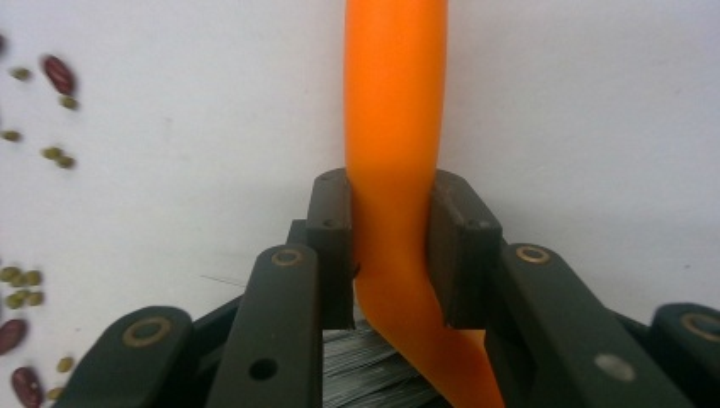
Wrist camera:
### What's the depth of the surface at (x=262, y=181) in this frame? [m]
The camera is 0.122 metres from the surface at (x=262, y=181).

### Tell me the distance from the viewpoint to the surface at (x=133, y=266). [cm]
Looks like 12.9 centimetres.

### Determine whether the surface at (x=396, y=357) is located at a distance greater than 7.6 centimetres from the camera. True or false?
True.

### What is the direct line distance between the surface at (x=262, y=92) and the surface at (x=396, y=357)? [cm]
~9.3 centimetres

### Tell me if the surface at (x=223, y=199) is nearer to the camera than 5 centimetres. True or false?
False.

